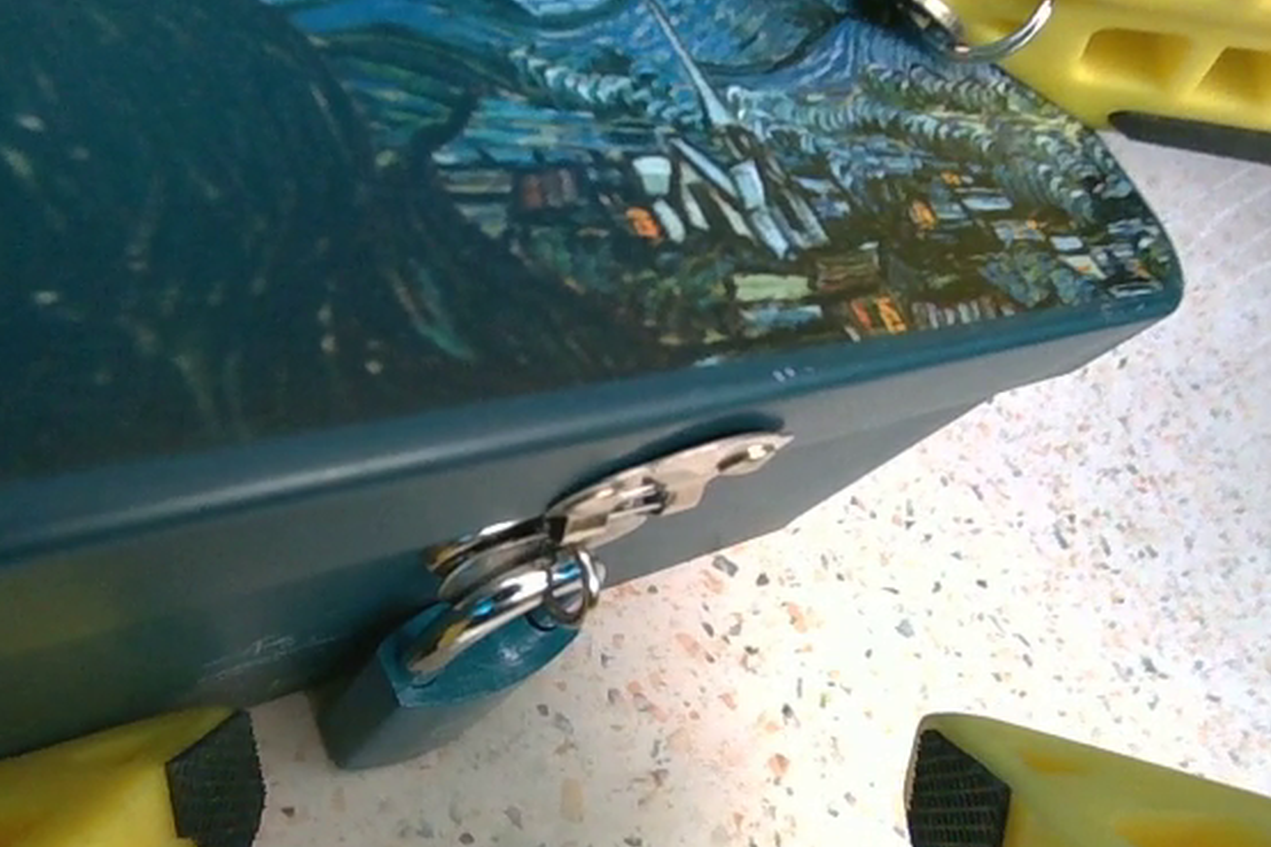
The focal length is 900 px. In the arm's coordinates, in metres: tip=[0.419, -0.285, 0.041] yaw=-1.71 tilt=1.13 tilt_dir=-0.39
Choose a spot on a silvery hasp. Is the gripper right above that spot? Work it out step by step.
Silvery hasp: pixel (668, 483)
Spot straight below the gripper: (478, 805)
Error right in the picture: about -0.007 m (measured in the arm's xy plane; from this camera angle, the point appears right of the landing spot)
Error up in the picture: about 0.014 m
Picture right, in the arm's axes = (cos(yaw), sin(yaw)) = (cos(-1.71), sin(-1.71)) = (-0.139, -0.990)
Picture up, in the arm's axes = (-sin(yaw), cos(yaw)) = (0.990, -0.139)
Move = error right * picture right + error up * picture up = -0.007 * (-0.139, -0.990) + 0.014 * (0.990, -0.139) = (0.015, 0.005) m
New position = tip + move = (0.419, -0.285) + (0.015, 0.005) = (0.434, -0.280) m
Distance to move = sqrt(0.015^2 + 0.005^2) = 0.016 m
Lined up (within 0.02 m)? 0.016 < 0.02, so yes
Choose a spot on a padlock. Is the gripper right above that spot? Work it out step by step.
Padlock: pixel (455, 673)
Spot straight below the gripper: (478, 805)
Error right in the picture: about -0.014 m
Error up in the picture: about 0.006 m
Picture right, in the arm's axes = (cos(yaw), sin(yaw)) = (cos(-1.71), sin(-1.71)) = (-0.139, -0.990)
Picture up, in the arm's axes = (-sin(yaw), cos(yaw)) = (0.990, -0.139)
Move = error right * picture right + error up * picture up = -0.014 * (-0.139, -0.990) + 0.006 * (0.990, -0.139) = (0.008, 0.013) m
New position = tip + move = (0.419, -0.285) + (0.008, 0.013) = (0.427, -0.272) m
Distance to move = sqrt(0.008^2 + 0.013^2) = 0.015 m
Lined up (within 0.02 m)? 0.015 < 0.02, so yes
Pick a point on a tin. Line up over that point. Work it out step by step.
Tin: pixel (292, 226)
Spot straight below the gripper: (478, 805)
Error right in the picture: about -0.042 m
Error up in the picture: about 0.018 m
Picture right, in the arm's axes = (cos(yaw), sin(yaw)) = (cos(-1.71), sin(-1.71)) = (-0.139, -0.990)
Picture up, in the arm's axes = (-sin(yaw), cos(yaw)) = (0.990, -0.139)
Move = error right * picture right + error up * picture up = -0.042 * (-0.139, -0.990) + 0.018 * (0.990, -0.139) = (0.024, 0.039) m
New position = tip + move = (0.419, -0.285) + (0.024, 0.039) = (0.443, -0.246) m
Distance to move = sqrt(0.024^2 + 0.039^2) = 0.046 m
Lined up before the move (within 0.02 m)? 0.046 >= 0.02, so no
